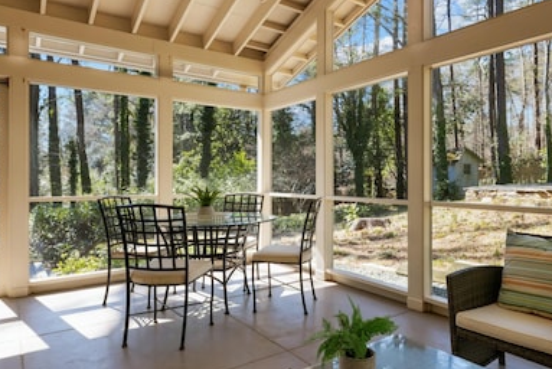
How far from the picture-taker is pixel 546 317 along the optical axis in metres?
2.22

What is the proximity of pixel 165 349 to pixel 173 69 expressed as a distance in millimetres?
3750

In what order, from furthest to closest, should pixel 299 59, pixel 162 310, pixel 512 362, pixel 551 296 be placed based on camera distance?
pixel 299 59 > pixel 162 310 > pixel 512 362 > pixel 551 296

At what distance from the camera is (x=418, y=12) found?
3819 millimetres

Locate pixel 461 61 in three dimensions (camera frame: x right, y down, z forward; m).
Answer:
(1.72, -1.14, 3.54)

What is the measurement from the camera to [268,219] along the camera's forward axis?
419 centimetres

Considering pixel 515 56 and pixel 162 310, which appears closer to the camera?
pixel 515 56

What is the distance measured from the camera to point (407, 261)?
13.3ft

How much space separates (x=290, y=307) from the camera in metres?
4.05

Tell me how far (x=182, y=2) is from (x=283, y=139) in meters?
2.24

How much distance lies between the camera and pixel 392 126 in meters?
4.28

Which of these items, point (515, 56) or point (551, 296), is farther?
point (515, 56)

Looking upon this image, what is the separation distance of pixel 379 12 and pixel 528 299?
3.43 metres

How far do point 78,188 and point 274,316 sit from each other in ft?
9.47

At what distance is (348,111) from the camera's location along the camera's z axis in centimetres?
487

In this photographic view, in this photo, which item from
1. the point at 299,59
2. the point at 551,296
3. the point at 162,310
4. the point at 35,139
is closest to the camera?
the point at 551,296

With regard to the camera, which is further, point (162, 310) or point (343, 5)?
point (343, 5)

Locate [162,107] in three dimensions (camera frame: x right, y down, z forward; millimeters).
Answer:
(-1466, -1025, 5493)

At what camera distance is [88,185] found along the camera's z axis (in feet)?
16.8

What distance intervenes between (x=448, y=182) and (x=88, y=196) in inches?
162

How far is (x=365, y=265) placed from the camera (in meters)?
4.67

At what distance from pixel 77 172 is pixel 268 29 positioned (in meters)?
3.17

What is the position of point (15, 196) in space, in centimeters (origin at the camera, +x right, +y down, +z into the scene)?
(-278, 12, 469)
